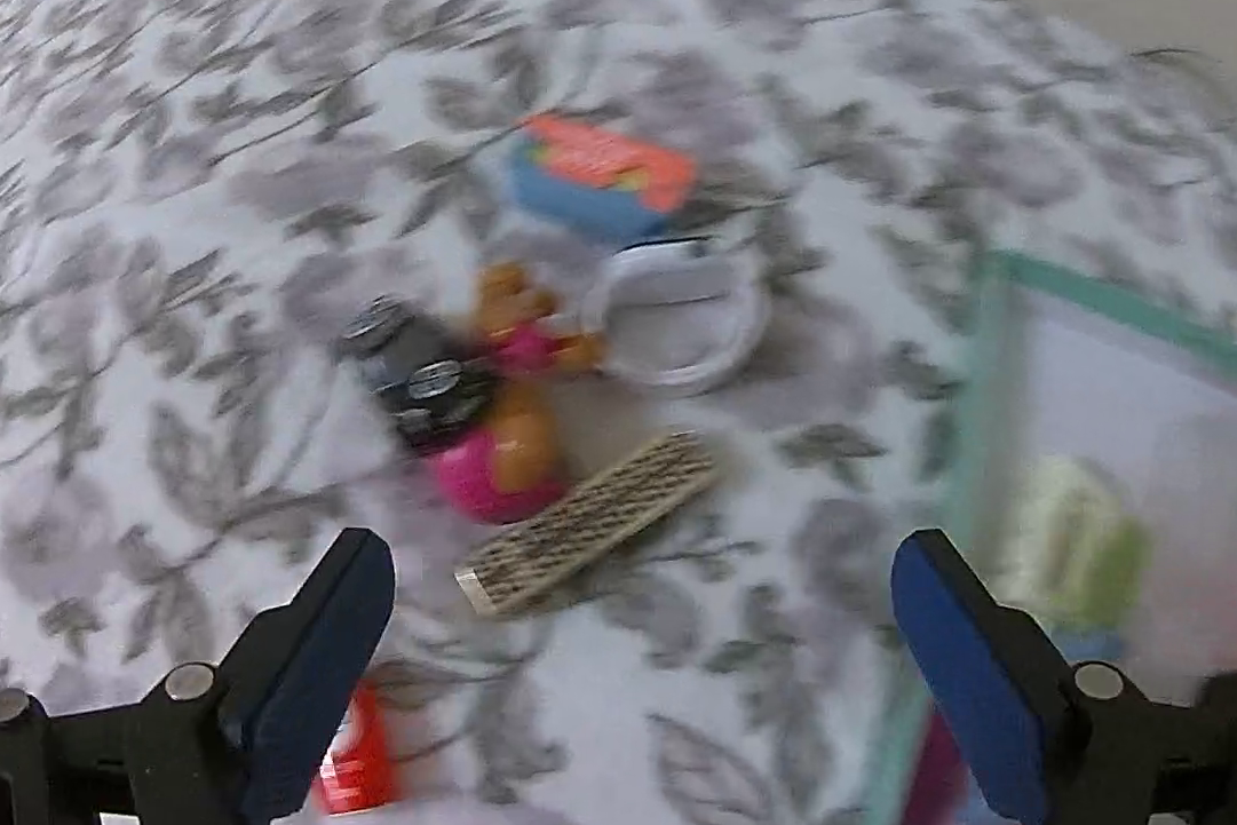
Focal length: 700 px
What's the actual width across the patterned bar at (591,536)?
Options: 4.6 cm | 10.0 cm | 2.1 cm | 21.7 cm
2.1 cm
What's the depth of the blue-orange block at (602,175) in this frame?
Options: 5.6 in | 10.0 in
10.0 in
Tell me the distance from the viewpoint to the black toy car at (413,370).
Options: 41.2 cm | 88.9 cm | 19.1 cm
19.1 cm
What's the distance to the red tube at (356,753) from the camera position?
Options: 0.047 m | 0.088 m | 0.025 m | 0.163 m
0.163 m
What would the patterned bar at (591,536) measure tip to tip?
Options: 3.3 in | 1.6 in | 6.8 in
3.3 in
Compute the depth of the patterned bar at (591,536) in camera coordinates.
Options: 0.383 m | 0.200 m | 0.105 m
0.200 m
